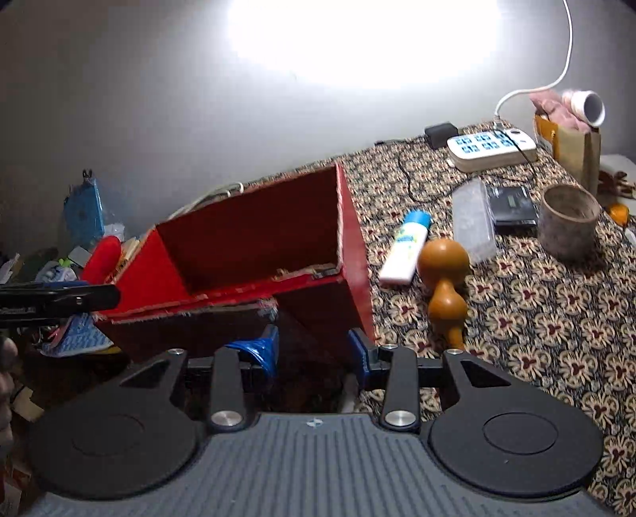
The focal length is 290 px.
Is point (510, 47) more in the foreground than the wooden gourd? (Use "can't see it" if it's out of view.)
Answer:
Nope
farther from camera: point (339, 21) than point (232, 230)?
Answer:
Yep
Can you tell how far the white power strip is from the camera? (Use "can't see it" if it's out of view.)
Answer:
0.426 m
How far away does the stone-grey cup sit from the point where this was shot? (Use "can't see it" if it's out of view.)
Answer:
0.236 m
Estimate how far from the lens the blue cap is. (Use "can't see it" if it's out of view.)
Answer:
0.381 m
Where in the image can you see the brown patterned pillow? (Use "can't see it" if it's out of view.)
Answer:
can't see it
